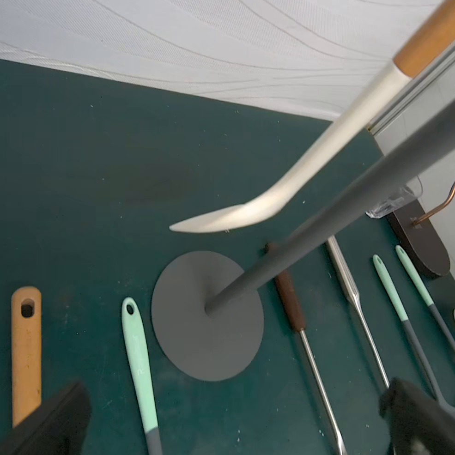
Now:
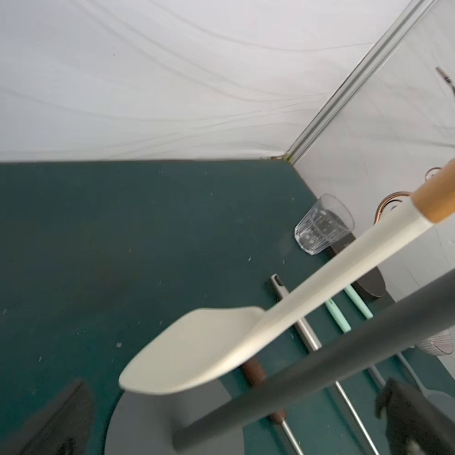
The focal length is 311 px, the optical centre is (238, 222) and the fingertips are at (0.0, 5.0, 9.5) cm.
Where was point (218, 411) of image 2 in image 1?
[236, 280]
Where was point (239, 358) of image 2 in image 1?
[255, 210]
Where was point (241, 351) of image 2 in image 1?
[257, 202]
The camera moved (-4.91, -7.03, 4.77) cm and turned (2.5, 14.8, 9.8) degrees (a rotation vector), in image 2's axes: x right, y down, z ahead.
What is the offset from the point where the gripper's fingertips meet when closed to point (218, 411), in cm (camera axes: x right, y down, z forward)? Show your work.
In image 1: (236, 280)
Lens distortion: small
Without the rotation = (236, 280) rotated by (-2.5, -14.8, -9.8) degrees = (165, 303)
Parallax in y = 303 - 411 = -108 px
Pixels from centre = 303 - 222 = 81 px
Depth = (focal length * move down - pixels from centre * move ahead) / parallax = (311 * (-7.03) - 81 * 4.77) / (-108) = (-2186.33 - 386.37) / (-108) = -2572.7 / (-108) = 23.8 cm
Right of the camera ~ -1.5 cm
Down from the camera ~ 13.6 cm
Offset = (right, down, depth) - fingertips = (-1.5, 13.6, 23.8) - (0.0, 5.0, 9.5) = (-1.5, 8.6, 14.3) cm
Is that point where the fingertips would close? no
